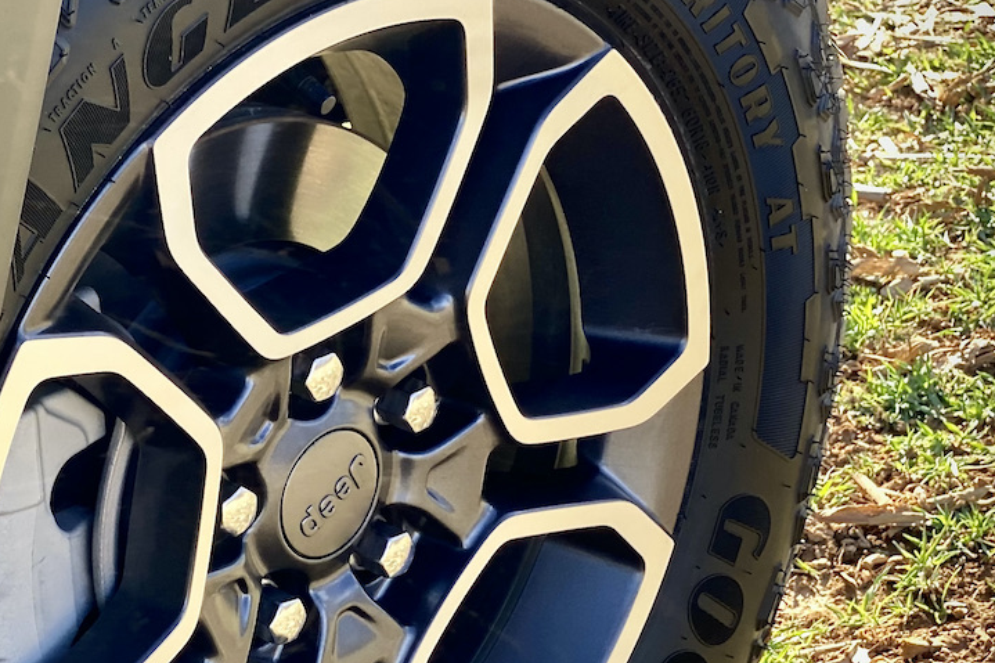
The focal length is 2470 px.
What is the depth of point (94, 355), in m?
1.02
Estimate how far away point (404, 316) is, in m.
1.15
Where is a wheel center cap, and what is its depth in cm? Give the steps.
Position in the image: (328, 494)
Opposite edges: (303, 557), (353, 431)
Size in the image = √((353 − 303)² + (557 − 431)²) = 136 px
Real size ≈ 6.4 cm
Distance from the camera = focal length × real size / size in the image = 2470 × 6.4 / 136 = 116.2 cm
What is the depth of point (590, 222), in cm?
124.4
